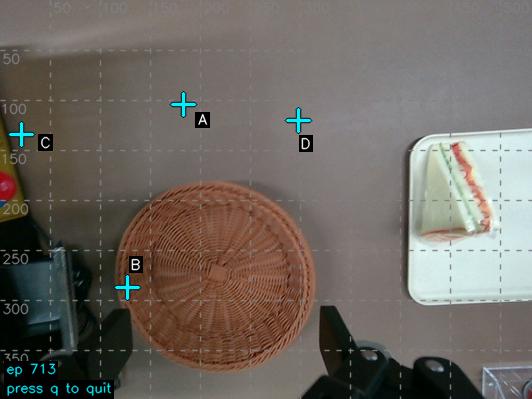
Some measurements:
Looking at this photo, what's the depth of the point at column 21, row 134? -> 19.6 inches
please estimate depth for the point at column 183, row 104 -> 18.9 inches
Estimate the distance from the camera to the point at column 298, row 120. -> 18.8 inches
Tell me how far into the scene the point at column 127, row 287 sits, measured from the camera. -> 19.0 inches
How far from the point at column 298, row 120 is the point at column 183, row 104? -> 6.8 inches
